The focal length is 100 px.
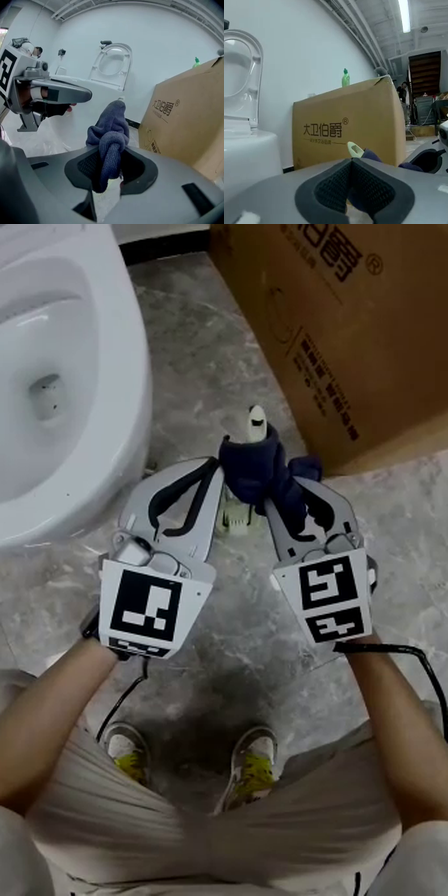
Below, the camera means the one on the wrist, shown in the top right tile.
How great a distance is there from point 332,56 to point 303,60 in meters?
0.58

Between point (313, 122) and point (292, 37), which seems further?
point (292, 37)

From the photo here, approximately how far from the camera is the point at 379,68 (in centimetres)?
43.8

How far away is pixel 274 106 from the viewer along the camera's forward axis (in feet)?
2.41

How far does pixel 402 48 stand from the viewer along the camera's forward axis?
234.1 cm

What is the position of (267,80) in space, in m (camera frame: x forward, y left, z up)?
(0.697, 0.551, 0.241)

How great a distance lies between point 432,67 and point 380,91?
405.0 cm

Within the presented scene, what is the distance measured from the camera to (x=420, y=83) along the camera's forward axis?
299.8 centimetres

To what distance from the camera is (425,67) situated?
2.46 metres

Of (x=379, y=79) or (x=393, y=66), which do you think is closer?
(x=379, y=79)

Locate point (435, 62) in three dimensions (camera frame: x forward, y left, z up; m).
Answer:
(2.124, -3.381, 1.758)

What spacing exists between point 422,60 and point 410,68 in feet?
1.76

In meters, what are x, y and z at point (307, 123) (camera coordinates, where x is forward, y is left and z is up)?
(0.658, 0.190, -0.080)

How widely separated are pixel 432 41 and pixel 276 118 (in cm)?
401.7

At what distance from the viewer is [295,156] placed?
76.7cm

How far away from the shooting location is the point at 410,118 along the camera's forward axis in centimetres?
294.1

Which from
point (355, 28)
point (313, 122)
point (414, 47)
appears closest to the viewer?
point (313, 122)

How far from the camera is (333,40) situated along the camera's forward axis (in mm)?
1432

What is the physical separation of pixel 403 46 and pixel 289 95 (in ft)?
11.21

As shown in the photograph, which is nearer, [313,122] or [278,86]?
[313,122]

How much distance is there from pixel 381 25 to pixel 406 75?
2775 millimetres

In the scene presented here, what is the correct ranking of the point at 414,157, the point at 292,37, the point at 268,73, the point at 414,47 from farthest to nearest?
the point at 414,47 → the point at 292,37 → the point at 268,73 → the point at 414,157

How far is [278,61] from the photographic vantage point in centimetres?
76.5
